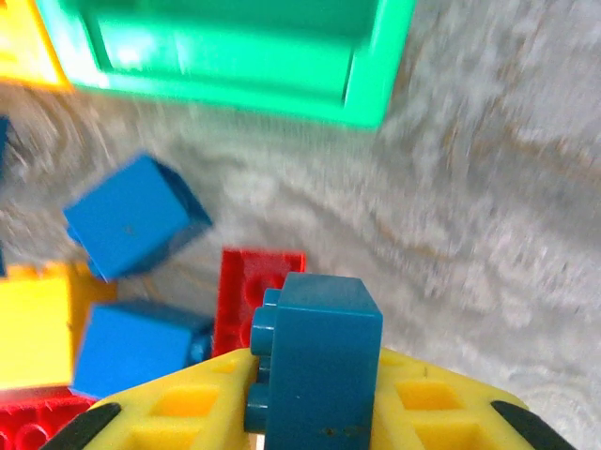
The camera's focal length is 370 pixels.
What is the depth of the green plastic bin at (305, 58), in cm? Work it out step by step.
Physical size ~ 12.1 cm
Opposite edges: (61, 63), (398, 63)
Size in pixels = 398 - 61 = 337 px
Depth = focal length * physical size / size in pixels = 370 * 12.1 / 337 = 13.3 cm
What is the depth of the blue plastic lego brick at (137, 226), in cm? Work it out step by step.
Physical size ~ 3.7 cm
Opposite edges: (105, 180), (162, 260)
Size in pixels = sqrt((162 - 105)**2 + (260 - 180)**2) = 98 px
Depth = focal length * physical size / size in pixels = 370 * 3.7 / 98 = 14.0 cm
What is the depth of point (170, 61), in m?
0.130
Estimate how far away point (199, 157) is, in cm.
16.7
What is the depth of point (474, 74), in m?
0.162
